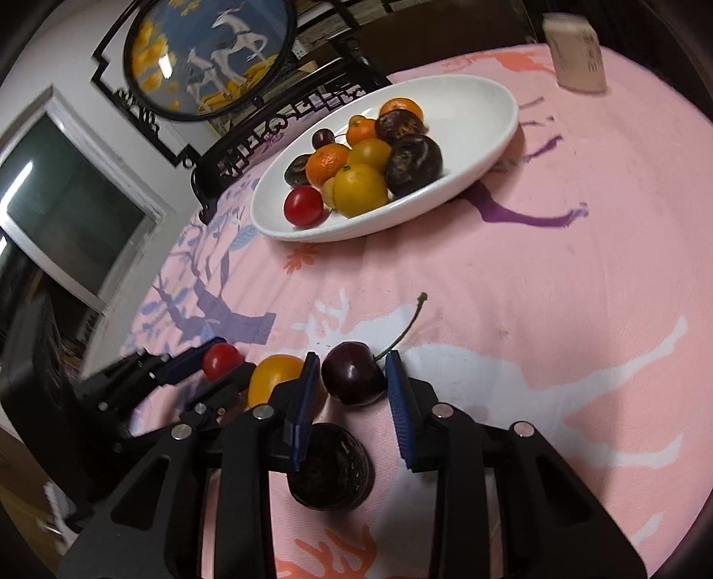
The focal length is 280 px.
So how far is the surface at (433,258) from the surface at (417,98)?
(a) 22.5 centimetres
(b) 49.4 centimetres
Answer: (a) 22.5 centimetres
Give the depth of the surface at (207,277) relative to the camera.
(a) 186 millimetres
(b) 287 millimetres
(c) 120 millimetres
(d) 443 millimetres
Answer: (b) 287 millimetres
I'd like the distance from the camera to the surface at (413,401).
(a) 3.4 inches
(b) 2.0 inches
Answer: (a) 3.4 inches
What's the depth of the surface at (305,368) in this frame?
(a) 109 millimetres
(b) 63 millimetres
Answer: (a) 109 millimetres
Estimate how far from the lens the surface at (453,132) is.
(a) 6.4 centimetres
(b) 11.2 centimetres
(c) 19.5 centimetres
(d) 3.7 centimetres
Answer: (c) 19.5 centimetres
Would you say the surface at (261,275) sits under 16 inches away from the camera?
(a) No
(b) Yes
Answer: (b) Yes
